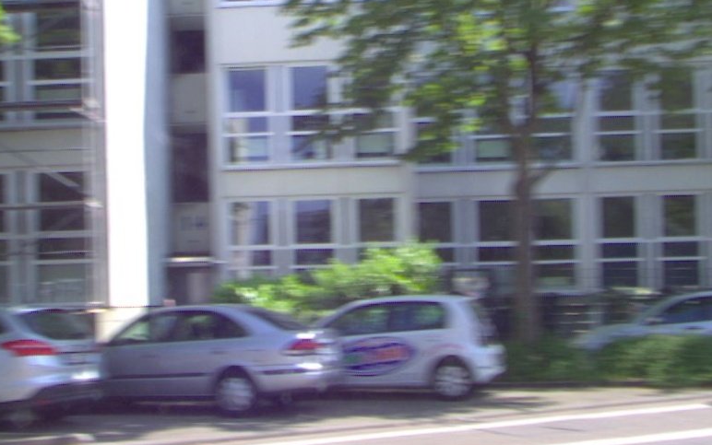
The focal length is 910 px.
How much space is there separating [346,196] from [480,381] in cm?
1390

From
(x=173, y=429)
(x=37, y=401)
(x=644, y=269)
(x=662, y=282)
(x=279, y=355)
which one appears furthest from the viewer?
(x=644, y=269)

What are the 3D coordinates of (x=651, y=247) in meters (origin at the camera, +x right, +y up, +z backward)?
(8.75, -0.75, -28.28)

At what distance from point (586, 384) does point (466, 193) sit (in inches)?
548

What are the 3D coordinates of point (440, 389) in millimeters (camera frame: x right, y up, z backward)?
(1160, -2265, -12793)

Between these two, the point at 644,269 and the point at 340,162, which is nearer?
the point at 340,162

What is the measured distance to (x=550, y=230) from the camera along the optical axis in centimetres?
3185

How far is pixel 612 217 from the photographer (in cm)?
3274

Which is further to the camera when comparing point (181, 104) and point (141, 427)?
point (181, 104)

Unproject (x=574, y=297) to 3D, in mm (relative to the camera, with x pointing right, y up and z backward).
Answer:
(6452, -2179, -27886)

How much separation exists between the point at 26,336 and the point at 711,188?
76.9 ft

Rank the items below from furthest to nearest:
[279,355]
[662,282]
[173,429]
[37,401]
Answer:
[662,282]
[279,355]
[173,429]
[37,401]

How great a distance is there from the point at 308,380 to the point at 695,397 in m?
5.71

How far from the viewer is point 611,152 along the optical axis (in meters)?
30.6

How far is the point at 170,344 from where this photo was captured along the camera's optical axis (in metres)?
11.6

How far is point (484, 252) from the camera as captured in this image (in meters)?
33.0

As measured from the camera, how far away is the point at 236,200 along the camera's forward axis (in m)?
26.0

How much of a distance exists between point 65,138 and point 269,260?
8478 millimetres

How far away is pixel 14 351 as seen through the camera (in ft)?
31.9

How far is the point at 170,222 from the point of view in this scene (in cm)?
2660

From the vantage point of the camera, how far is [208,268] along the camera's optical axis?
26.2 metres

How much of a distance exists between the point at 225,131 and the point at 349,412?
1536 cm

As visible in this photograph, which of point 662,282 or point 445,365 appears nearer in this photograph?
point 445,365
